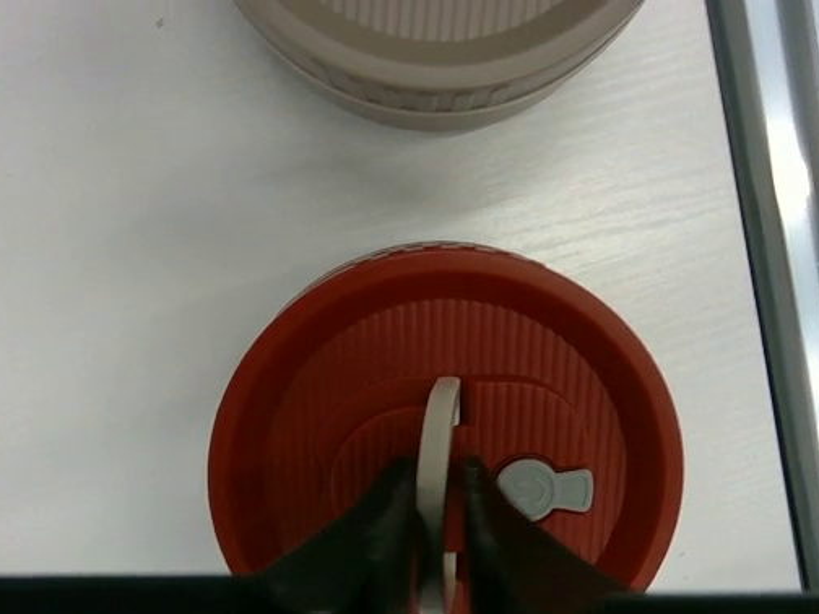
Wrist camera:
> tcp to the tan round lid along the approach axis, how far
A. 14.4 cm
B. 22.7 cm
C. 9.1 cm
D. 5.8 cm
D
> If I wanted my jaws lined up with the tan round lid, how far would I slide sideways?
0.5 cm left
